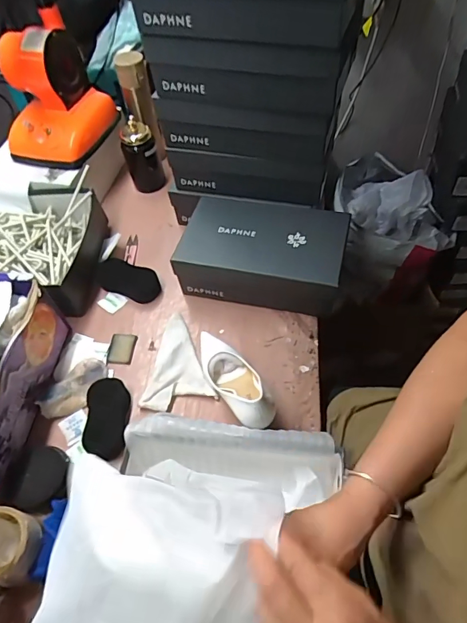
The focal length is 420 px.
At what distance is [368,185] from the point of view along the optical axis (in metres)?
1.058

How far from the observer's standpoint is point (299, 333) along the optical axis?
2.490ft

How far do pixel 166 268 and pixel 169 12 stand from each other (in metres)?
0.434

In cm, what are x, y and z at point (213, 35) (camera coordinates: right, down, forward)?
(-2.7, -38.1, 59.7)

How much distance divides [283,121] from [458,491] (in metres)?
0.579

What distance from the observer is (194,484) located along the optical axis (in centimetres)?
59.6

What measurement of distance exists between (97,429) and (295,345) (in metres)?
0.355

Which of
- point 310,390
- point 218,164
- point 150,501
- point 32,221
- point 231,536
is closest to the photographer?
point 231,536

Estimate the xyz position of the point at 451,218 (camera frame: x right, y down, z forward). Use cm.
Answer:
(52.9, -22.4, 101.1)

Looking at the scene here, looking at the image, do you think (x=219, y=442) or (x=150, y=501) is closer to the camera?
(x=150, y=501)

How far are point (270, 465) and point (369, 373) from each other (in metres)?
0.879

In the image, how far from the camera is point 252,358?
2.443 feet

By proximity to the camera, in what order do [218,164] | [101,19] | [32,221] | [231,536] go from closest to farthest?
[231,536] → [218,164] → [32,221] → [101,19]

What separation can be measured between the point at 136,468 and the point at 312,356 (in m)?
0.341

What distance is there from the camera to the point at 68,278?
82.3cm

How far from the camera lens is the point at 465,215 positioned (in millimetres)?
989

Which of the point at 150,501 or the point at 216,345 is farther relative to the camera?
the point at 216,345

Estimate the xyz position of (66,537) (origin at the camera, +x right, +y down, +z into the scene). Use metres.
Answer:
(-0.147, 0.199, 0.369)

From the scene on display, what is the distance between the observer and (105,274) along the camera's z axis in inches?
33.82

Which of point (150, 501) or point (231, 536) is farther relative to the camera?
point (150, 501)

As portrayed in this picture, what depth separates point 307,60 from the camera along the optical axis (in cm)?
57.7

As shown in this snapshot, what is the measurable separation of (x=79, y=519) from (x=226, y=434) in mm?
229

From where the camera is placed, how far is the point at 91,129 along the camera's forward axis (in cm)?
93.3
